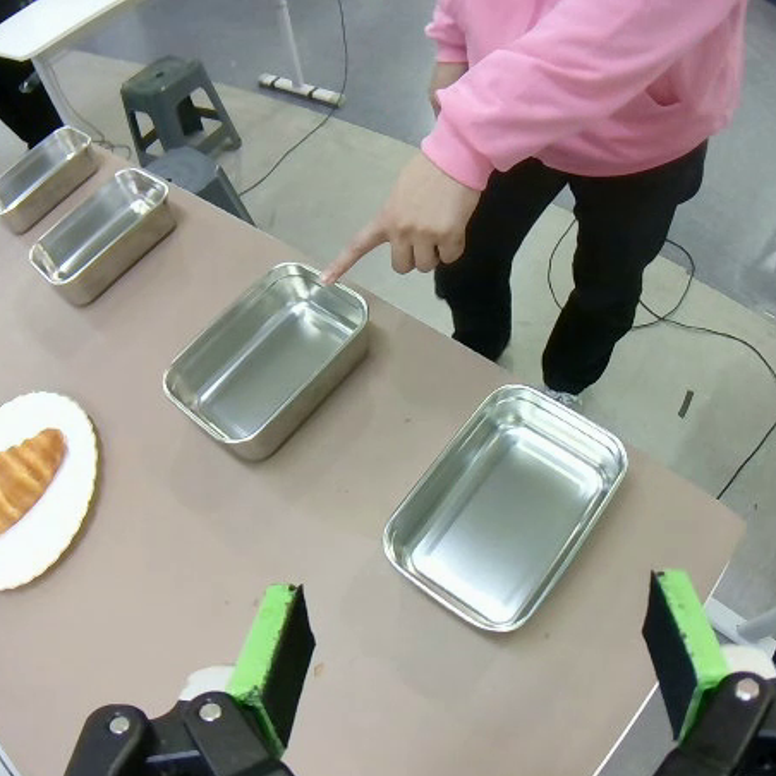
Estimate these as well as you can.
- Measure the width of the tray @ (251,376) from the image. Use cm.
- 18.9 cm
